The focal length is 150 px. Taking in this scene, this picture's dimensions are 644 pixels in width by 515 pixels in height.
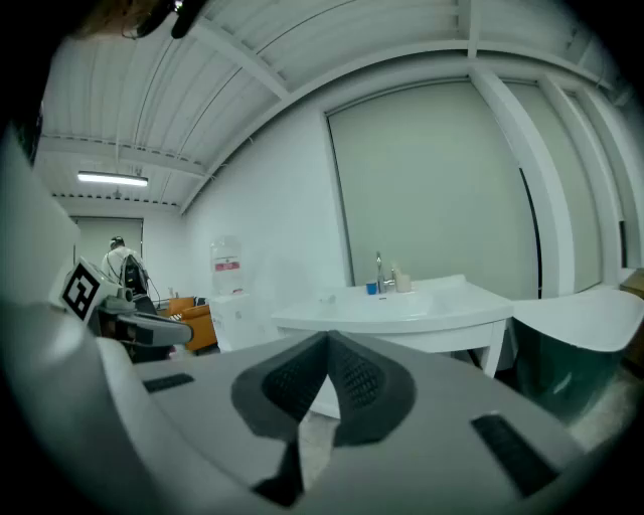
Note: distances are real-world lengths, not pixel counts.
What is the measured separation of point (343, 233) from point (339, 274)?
0.307 meters

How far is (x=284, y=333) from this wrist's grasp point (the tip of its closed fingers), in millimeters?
725

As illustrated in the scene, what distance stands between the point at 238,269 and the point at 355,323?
3.443 ft

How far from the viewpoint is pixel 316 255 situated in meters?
1.172

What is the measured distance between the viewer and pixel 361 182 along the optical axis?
3.649ft

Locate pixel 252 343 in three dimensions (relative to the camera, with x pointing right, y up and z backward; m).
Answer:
(-0.601, -0.738, -1.106)

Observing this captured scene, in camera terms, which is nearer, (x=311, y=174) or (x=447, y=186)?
(x=447, y=186)

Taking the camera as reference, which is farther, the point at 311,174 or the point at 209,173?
the point at 209,173

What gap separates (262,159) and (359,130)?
111.9cm

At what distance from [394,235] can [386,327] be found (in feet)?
2.368

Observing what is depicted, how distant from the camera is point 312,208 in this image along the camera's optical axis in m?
1.183

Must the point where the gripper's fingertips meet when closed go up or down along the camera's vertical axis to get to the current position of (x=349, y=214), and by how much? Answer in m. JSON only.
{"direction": "up", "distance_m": 0.377}

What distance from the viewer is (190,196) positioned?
253.8 cm

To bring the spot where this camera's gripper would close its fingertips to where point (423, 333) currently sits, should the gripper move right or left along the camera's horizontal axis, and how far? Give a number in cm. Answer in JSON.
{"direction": "right", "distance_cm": 33.6}

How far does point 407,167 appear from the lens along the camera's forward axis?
944mm

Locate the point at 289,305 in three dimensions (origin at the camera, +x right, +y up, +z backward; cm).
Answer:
(-31.2, -45.0, -132.5)

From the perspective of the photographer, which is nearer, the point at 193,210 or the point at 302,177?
the point at 302,177

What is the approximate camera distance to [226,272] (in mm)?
1074

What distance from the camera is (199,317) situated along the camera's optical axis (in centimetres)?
175.4

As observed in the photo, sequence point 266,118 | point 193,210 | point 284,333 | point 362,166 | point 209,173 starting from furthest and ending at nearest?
1. point 193,210
2. point 209,173
3. point 266,118
4. point 362,166
5. point 284,333

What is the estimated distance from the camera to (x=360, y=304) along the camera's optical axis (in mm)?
829

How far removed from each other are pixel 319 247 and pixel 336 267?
0.659 feet

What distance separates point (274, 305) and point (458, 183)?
1843mm

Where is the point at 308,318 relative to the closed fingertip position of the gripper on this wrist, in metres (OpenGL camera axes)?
(-0.061, -0.227, -0.541)

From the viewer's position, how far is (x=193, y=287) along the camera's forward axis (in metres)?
2.862

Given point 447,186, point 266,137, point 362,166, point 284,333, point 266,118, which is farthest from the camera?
point 266,137

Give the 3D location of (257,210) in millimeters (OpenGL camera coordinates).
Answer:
(-723, 490, -1541)
